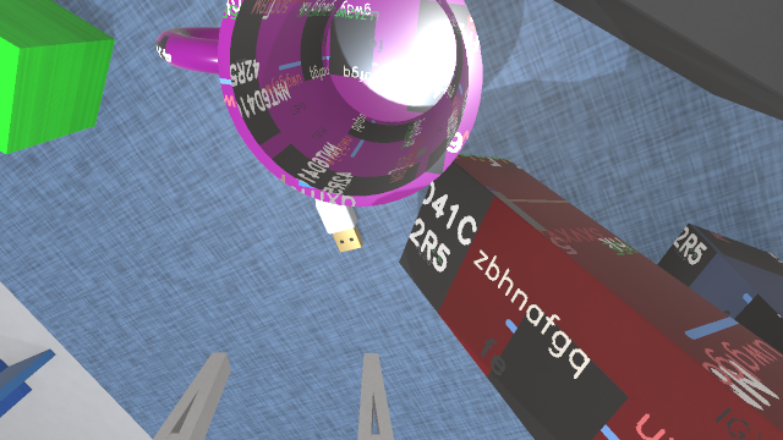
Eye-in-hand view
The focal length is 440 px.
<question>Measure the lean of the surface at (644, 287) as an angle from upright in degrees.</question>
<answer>0</answer>
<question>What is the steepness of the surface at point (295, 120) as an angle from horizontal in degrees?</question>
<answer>87</answer>
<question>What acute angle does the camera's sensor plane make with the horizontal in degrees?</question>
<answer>28</answer>
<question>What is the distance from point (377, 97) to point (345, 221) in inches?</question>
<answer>2.4</answer>
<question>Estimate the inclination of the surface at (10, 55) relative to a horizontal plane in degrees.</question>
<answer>0</answer>
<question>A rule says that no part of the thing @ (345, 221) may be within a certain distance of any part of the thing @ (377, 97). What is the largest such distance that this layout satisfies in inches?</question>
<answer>1.3</answer>
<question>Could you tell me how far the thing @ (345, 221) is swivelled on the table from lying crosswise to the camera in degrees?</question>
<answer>71</answer>
